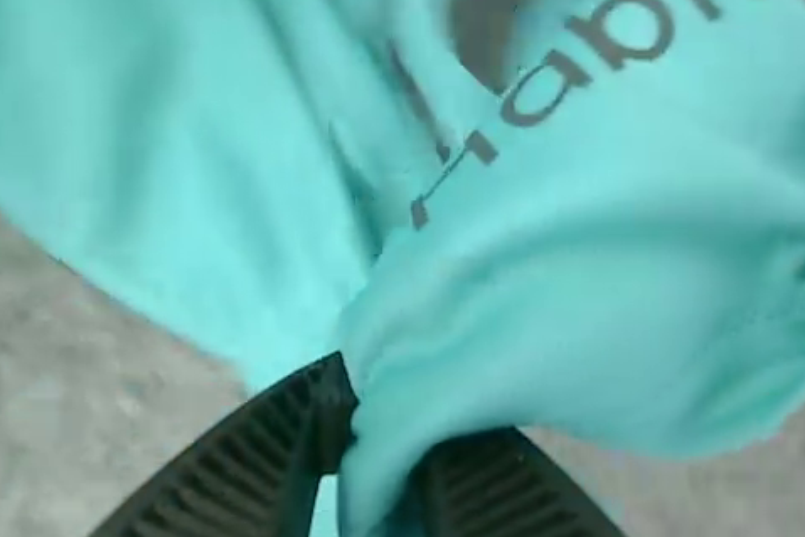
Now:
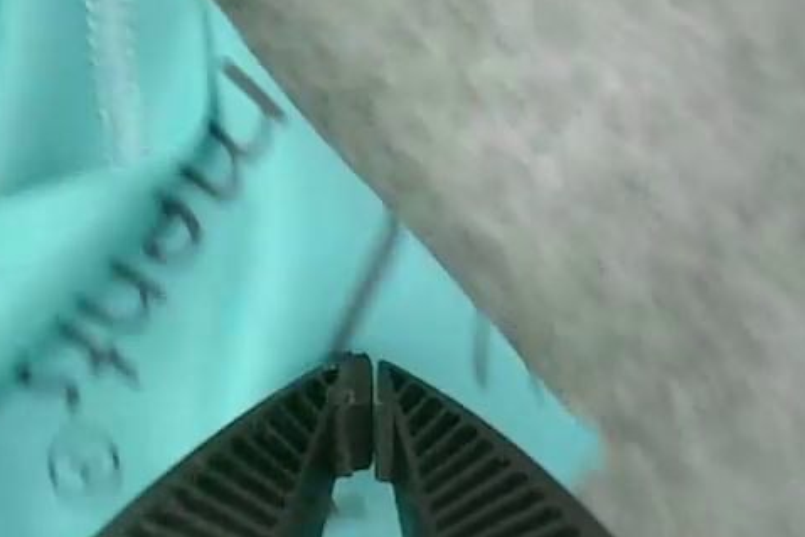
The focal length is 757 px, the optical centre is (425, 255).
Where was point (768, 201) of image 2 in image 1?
out of view
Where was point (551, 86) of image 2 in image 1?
out of view
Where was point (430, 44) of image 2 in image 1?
out of view
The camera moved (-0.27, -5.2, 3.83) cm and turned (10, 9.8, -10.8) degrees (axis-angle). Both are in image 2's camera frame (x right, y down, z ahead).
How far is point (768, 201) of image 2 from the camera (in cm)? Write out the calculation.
In image 1: out of view, so can't triangulate
Depth by eye ≈ 15.8 cm
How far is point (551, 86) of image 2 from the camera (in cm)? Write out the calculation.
In image 1: out of view, so can't triangulate
Depth by eye ≈ 14.8 cm
